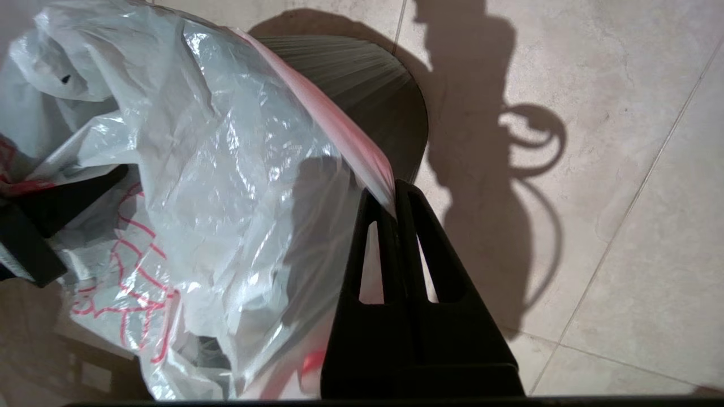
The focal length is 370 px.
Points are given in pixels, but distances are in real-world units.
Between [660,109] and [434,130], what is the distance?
0.745 ft

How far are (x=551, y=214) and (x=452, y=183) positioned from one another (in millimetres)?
121

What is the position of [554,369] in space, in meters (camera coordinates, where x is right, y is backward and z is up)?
(0.265, -0.504, -0.231)

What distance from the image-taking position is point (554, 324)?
480 millimetres

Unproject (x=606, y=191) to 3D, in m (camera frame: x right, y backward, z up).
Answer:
(0.273, -0.409, 0.014)

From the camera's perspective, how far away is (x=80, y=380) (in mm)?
761

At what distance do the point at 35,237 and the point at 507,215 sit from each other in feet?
1.428

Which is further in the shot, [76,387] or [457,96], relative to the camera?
[76,387]

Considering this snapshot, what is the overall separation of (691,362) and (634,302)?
0.113 m

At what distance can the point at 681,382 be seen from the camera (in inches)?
18.50

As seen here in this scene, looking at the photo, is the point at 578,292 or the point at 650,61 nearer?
the point at 650,61

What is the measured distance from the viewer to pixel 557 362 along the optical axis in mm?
499

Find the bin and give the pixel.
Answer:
(362, 73)

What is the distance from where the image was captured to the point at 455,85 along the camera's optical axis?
405 millimetres

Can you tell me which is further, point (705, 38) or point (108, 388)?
point (108, 388)

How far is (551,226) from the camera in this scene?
43.6 centimetres

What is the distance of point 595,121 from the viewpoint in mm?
386

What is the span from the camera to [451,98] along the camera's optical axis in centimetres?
41.0
